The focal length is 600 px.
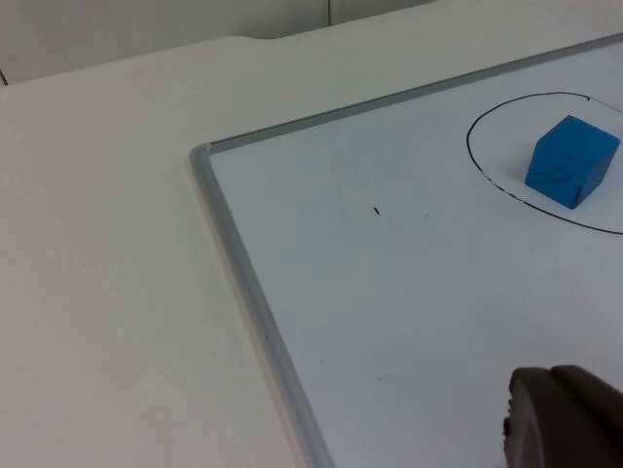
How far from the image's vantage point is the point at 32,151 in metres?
0.595

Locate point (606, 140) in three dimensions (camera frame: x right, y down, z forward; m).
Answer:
(0.242, -0.086, 0.501)

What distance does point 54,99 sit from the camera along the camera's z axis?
653 mm

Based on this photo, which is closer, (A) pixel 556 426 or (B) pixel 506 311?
(A) pixel 556 426

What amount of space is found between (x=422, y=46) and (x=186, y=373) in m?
0.484

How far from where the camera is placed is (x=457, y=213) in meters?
0.524

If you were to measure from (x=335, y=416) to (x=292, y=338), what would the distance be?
69 mm

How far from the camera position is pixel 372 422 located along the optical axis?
39.8 centimetres

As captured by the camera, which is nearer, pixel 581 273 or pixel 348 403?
pixel 348 403

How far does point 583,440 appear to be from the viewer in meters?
0.088

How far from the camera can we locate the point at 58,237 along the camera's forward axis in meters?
0.517

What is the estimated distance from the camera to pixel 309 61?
69.4 cm

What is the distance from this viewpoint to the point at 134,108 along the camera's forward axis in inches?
25.20

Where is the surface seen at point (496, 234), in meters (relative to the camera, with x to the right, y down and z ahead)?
(0.153, -0.008, 0.505)

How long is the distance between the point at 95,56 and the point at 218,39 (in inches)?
5.69

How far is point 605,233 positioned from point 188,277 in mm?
348

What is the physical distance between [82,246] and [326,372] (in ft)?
0.789

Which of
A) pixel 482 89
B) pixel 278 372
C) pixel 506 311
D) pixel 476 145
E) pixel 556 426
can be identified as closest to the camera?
pixel 556 426

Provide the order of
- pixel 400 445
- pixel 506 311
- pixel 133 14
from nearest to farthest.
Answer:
1. pixel 400 445
2. pixel 506 311
3. pixel 133 14

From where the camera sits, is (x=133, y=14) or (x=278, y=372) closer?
(x=278, y=372)

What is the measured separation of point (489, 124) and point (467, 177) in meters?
0.086

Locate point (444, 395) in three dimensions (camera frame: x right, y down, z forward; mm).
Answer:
(88, 103, 410)

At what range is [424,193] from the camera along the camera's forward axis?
21.27 inches
